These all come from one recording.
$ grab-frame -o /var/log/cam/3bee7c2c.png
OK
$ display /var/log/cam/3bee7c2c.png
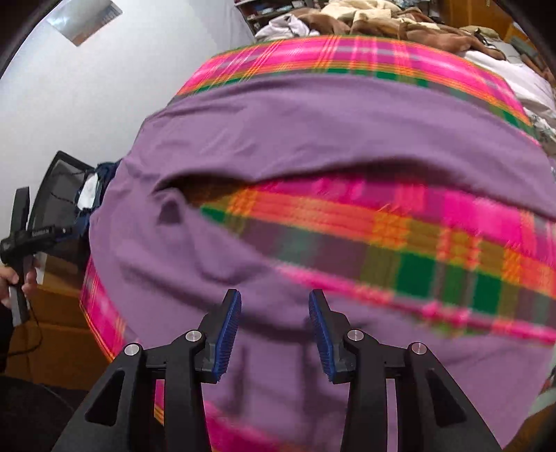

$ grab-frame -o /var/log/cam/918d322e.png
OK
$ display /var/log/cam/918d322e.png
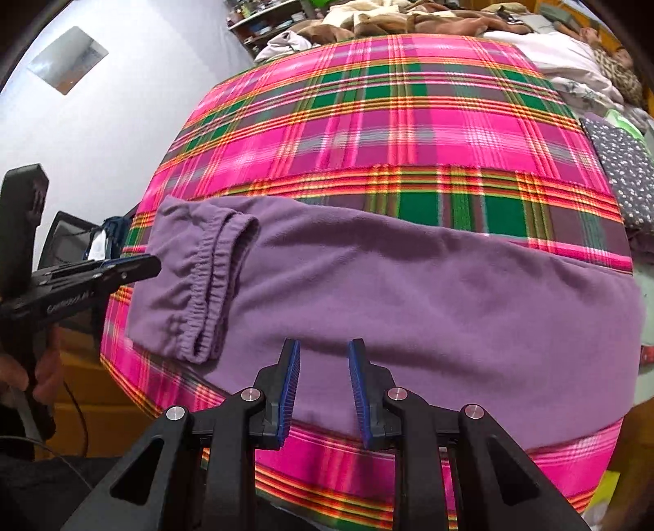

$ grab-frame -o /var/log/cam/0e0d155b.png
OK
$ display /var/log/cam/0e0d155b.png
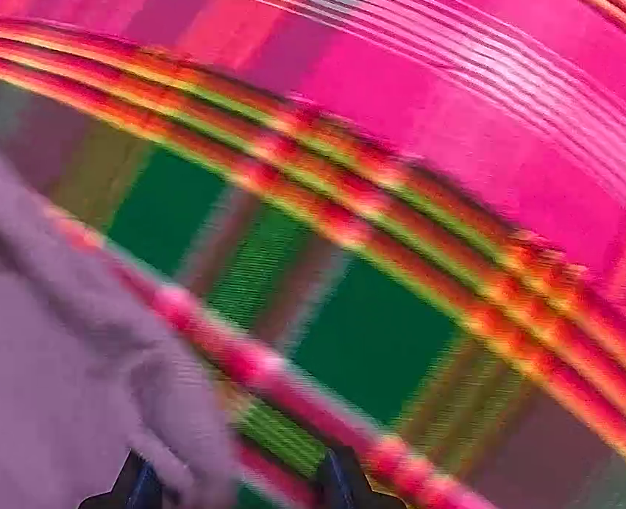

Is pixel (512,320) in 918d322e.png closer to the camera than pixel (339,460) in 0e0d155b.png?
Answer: no
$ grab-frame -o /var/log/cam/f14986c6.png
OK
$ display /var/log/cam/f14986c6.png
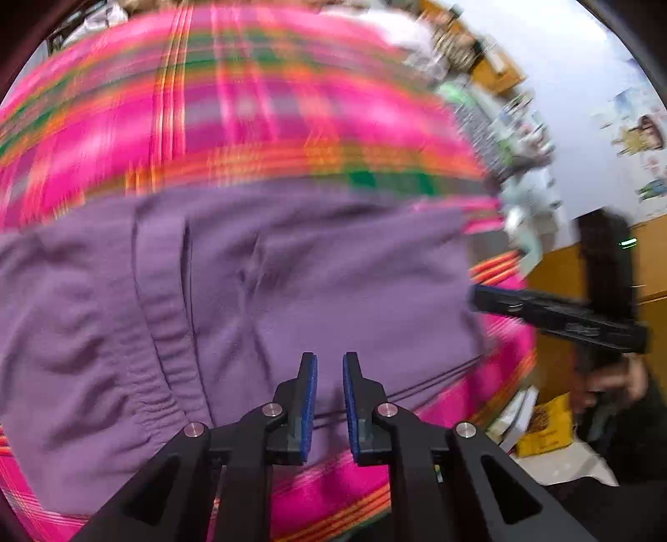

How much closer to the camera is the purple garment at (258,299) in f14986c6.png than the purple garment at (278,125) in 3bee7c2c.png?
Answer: 7.9 centimetres
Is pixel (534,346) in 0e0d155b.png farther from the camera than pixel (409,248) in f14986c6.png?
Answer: no
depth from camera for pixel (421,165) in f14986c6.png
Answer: 24.0 centimetres
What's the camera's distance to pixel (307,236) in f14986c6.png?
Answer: 15.6 centimetres
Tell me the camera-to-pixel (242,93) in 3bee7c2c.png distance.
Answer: 27.8 centimetres
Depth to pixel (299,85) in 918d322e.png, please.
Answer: 31.9 centimetres
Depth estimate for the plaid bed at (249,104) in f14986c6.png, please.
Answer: 17.4 centimetres
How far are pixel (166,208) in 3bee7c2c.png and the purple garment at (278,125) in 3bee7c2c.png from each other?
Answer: 16.6 centimetres
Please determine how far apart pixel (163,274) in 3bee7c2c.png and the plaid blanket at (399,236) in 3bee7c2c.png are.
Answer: 22.5 centimetres
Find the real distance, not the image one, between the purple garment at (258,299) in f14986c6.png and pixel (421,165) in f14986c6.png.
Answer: 22.0 centimetres
